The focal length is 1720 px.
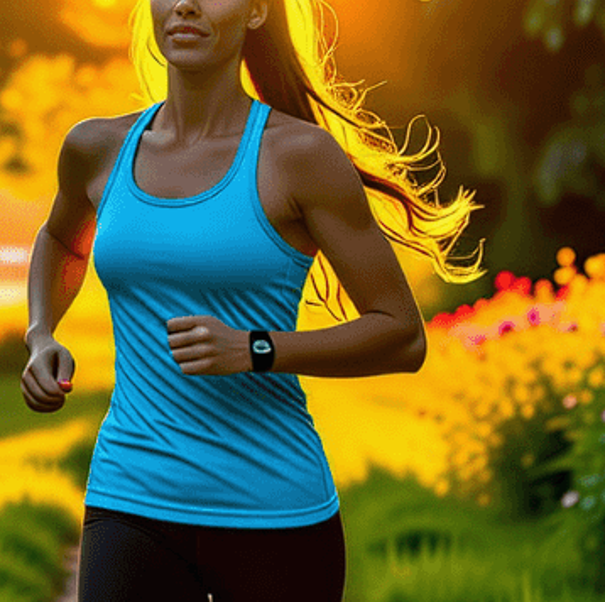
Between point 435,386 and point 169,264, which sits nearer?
point 169,264

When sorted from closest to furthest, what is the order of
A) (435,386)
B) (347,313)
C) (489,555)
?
(347,313), (489,555), (435,386)

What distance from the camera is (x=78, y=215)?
401 centimetres

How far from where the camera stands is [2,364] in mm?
30441

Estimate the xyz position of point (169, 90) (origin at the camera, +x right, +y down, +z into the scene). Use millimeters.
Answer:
(-285, -453, 3688)

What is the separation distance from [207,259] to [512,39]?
15.8 meters

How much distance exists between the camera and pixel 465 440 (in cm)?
1049

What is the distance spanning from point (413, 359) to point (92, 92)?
2898 centimetres

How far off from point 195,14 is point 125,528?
1076mm

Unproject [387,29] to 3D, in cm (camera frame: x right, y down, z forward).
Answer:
(94, -299, 1906)

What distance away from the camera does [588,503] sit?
7995 millimetres

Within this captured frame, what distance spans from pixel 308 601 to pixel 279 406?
0.41m

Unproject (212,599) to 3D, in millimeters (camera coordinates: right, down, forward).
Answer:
(-189, 623, 3569)

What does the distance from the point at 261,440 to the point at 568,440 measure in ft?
22.2

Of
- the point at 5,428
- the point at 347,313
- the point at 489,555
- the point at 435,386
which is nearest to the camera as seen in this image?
the point at 347,313

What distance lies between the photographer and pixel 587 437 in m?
8.33

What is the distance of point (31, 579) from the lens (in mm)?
8993

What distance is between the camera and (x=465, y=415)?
10.5m

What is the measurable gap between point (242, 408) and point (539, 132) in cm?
1693

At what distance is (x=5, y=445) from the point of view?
1736 cm

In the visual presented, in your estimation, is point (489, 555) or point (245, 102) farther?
point (489, 555)

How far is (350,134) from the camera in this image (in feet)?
13.1

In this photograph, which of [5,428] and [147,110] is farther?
[5,428]
